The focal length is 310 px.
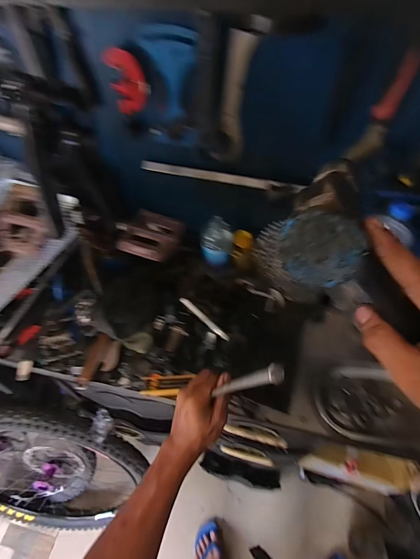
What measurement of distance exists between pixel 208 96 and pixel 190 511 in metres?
1.392

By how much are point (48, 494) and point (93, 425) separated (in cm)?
56.6

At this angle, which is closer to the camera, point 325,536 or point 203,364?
point 203,364

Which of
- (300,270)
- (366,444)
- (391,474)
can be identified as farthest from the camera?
(391,474)

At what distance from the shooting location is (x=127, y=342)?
2.223 feet

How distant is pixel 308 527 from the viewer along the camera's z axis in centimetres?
115.9

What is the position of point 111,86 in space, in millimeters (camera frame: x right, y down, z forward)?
(-175, -344, 556)

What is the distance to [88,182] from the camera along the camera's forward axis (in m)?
0.470

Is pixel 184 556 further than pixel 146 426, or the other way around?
pixel 184 556

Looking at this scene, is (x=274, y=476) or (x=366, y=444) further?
(x=274, y=476)

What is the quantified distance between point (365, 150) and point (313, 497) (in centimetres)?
125.8

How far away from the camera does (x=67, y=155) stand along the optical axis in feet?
1.377

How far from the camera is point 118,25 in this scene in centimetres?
49.2

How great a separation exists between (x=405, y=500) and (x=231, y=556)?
2.059ft

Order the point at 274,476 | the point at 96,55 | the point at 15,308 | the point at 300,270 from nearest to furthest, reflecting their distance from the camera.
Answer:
1. the point at 300,270
2. the point at 96,55
3. the point at 15,308
4. the point at 274,476

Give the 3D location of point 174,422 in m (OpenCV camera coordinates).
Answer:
(-0.054, 0.217, 0.474)

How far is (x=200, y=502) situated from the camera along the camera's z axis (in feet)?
4.033

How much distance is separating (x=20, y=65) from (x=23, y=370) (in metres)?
0.597

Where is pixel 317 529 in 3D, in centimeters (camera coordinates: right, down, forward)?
(39.6, 92.4, 115.8)

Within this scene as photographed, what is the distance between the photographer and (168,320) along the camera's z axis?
0.691 meters

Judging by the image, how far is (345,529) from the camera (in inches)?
45.52

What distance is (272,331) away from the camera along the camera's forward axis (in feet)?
2.411

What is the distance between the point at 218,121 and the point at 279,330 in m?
0.470
